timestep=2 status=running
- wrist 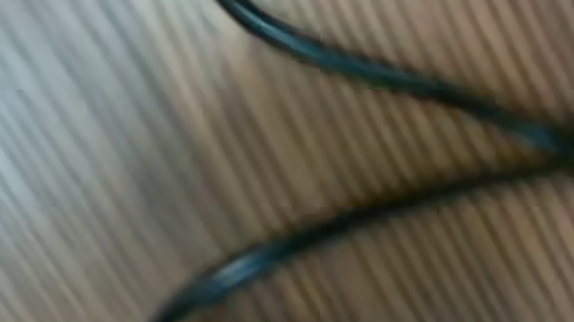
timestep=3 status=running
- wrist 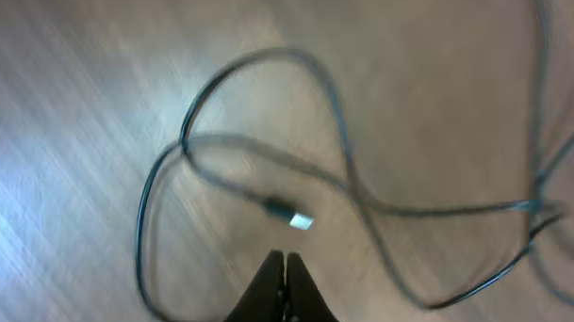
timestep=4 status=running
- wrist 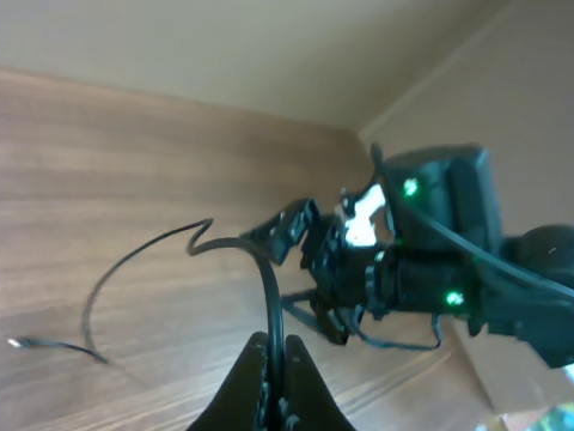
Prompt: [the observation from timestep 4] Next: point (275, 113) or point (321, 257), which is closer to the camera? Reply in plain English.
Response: Looking at point (275, 113) and point (321, 257), the camera sits closer to point (321, 257).

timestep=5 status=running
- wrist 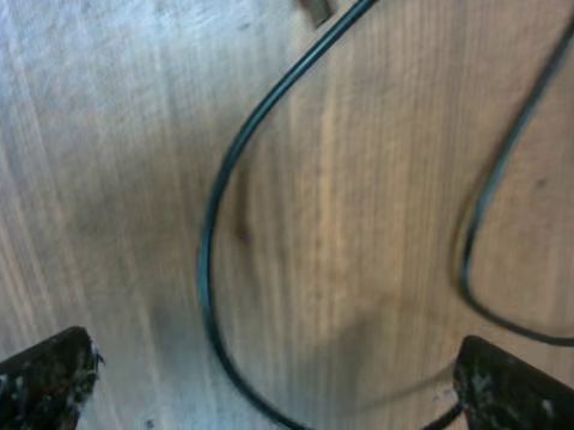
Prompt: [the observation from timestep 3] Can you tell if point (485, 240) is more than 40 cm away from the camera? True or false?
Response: False

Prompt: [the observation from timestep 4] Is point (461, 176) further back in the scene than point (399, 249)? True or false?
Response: False

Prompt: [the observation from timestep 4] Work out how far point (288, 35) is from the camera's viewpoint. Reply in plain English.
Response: The estimated depth of point (288, 35) from the camera is 71.8 cm.

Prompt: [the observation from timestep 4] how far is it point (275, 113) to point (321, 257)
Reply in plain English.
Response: The distance separating point (275, 113) and point (321, 257) is roughly 67.2 cm.

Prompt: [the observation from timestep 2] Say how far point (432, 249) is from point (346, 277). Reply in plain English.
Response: Point (432, 249) and point (346, 277) sit about 1.4 cm from each other.

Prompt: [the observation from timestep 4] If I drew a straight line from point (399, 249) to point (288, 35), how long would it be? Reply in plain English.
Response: Going straight from point (399, 249) to point (288, 35) covers 56.2 cm.

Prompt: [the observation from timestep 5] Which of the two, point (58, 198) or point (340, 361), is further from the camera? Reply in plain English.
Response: Looking at point (58, 198) and point (340, 361), the one further back is point (340, 361).

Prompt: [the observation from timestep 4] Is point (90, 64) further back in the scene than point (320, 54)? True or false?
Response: False

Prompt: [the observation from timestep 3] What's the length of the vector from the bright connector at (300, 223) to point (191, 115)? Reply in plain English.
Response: From the bright connector at (300, 223) to point (191, 115) it is 9.9 cm.

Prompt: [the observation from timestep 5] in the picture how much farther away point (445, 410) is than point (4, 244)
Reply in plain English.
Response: Subtracting the depth of point (4, 244) from that of point (445, 410) gives 5.8 cm.

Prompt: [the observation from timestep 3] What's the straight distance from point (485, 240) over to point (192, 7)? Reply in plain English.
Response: Straight-line distance, point (485, 240) to point (192, 7): 27.4 cm.

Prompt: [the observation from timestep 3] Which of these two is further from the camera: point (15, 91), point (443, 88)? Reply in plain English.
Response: Of point (15, 91) and point (443, 88), the more remote from the camera is point (443, 88).

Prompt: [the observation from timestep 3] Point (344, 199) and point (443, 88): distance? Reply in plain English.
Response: A straight line from point (344, 199) to point (443, 88) would be 11.7 cm long.

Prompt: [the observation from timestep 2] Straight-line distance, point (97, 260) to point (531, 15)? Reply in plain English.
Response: Between point (97, 260) and point (531, 15), the distance is 7.5 cm.

